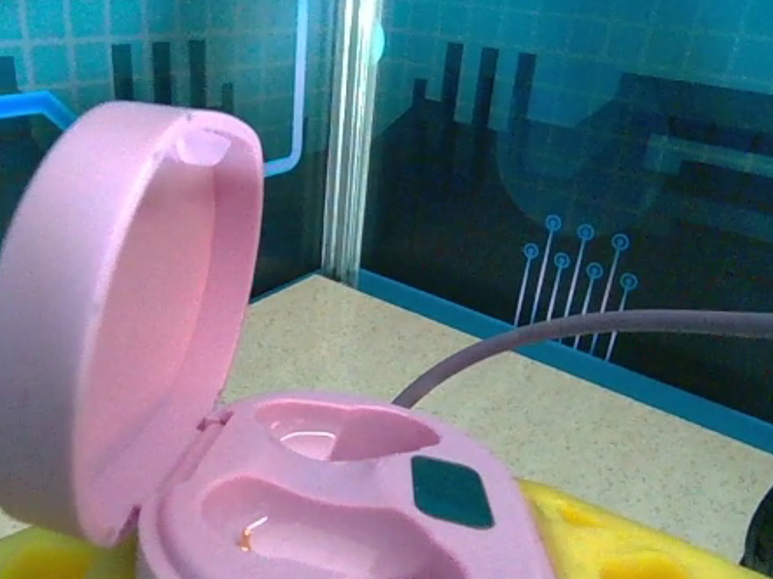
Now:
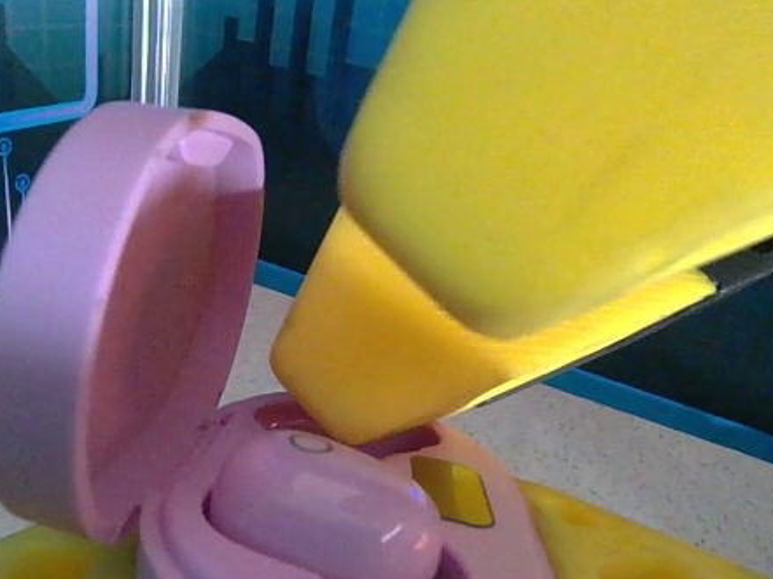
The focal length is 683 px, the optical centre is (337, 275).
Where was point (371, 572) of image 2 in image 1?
moved
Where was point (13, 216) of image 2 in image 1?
hidden
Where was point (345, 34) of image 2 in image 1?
[526, 92]
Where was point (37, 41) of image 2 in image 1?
[256, 110]
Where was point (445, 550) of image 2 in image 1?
moved
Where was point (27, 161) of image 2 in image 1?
hidden
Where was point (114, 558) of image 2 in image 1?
on the gripper
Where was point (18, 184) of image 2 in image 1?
hidden
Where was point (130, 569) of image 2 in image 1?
on the gripper
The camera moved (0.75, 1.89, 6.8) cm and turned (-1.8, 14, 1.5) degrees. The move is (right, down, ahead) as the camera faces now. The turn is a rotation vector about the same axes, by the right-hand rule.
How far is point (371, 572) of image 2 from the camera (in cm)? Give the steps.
Same point in image 1: it moved, so can't triangulate
Depth ≈ 5.3 cm
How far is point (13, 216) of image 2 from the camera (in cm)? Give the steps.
Same point in image 1: hidden, so can't triangulate
Depth ≈ 66.4 cm
